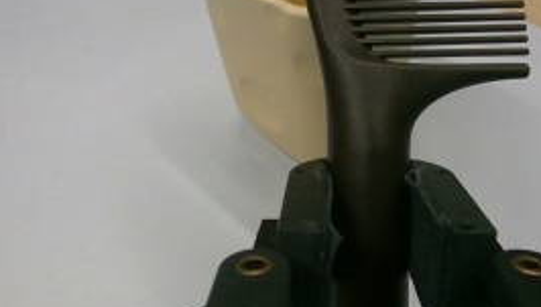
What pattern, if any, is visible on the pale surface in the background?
The pale surface is plain, with no visible pattern.
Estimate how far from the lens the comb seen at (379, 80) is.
Roughly 89 mm
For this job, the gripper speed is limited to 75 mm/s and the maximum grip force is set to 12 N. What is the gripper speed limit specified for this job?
The gripper speed limit is 75 mm/s.
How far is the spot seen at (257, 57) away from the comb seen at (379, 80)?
Roughly 122 mm
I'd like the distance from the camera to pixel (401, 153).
Roughly 90 mm
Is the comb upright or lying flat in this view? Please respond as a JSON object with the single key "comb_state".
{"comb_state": "upright"}
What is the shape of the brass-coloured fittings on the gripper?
The brass-coloured fittings are ring-shaped.
